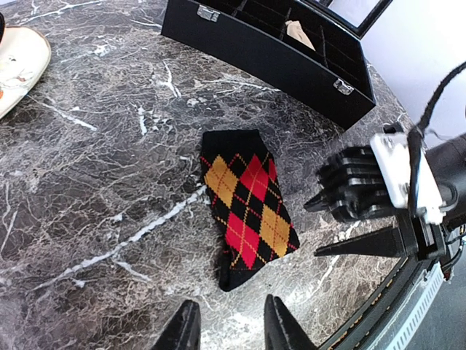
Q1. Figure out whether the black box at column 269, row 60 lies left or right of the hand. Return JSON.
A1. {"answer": "right"}

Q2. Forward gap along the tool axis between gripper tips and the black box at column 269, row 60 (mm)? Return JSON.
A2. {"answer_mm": 312}

